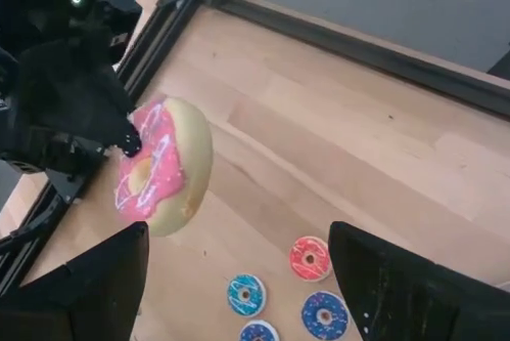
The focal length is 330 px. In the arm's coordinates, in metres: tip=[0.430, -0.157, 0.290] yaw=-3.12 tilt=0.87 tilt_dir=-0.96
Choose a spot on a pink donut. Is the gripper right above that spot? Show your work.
Pink donut: at (159, 163)
Going straight down, the gripper lands at: (377, 279)
Gap right in the picture ≈ -0.057 m
Gap up in the picture ≈ 0.045 m
Picture right, in the arm's axes = (cos(yaw), sin(yaw)) = (cos(-3.12), sin(-3.12)) = (-1.000, -0.022)
Picture up, in the arm's axes = (-sin(yaw), cos(yaw)) = (0.022, -1.000)
Move = gap right × picture right + gap up × picture up = -0.057 × (-1.000, -0.022) + 0.045 × (0.022, -1.000) = (0.058, -0.044) m
Goal = tip + move = (0.430, -0.157) + (0.058, -0.044) = (0.488, -0.201) m
Distance to move = √(0.058² + (-0.044)²) = 0.073 m
Lined up (within 0.02 m)? 0.073 ≥ 0.02, so no
